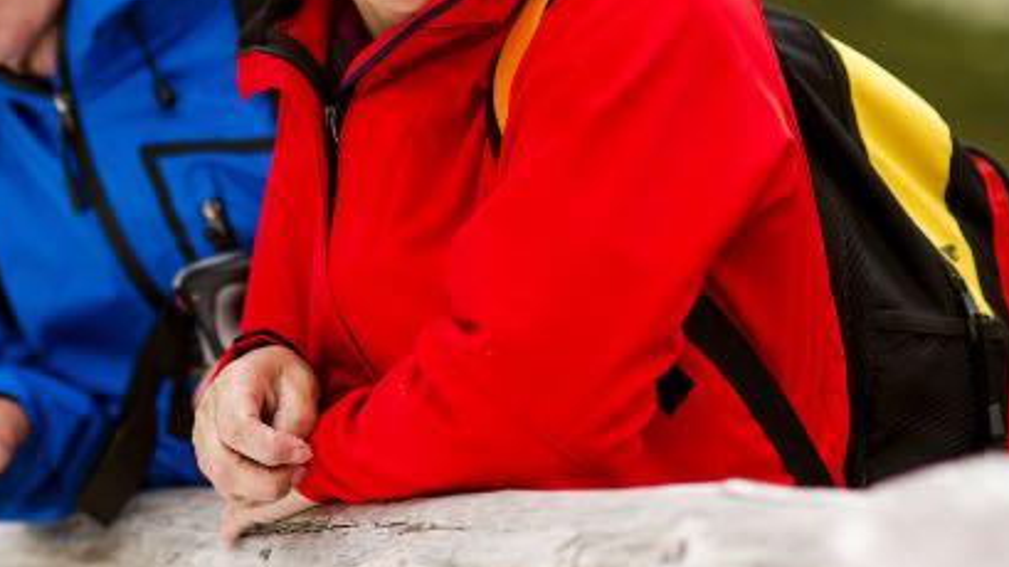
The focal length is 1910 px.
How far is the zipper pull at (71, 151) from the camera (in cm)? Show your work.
Endpoints: (61, 90), (81, 213)
Actual span ≈ 20.0 cm
Apparent span = √((81 - 61)² + (213 - 90)²) = 125 px
Depth = focal length × actual span / apparent span = 1910 × 20.0 / 125 = 305.6 cm
